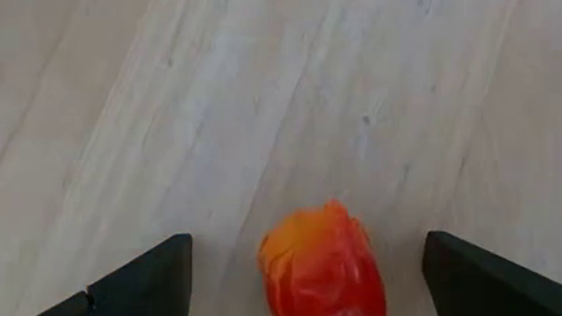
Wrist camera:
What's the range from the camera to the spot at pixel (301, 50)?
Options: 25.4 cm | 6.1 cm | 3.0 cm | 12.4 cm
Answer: 12.4 cm
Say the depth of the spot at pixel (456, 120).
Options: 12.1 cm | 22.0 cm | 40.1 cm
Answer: 12.1 cm
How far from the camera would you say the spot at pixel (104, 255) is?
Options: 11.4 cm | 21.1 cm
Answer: 11.4 cm
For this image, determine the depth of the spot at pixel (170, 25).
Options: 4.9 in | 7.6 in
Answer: 4.9 in
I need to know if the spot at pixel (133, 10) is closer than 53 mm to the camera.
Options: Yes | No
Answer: No
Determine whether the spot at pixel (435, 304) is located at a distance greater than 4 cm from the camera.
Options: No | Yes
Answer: Yes
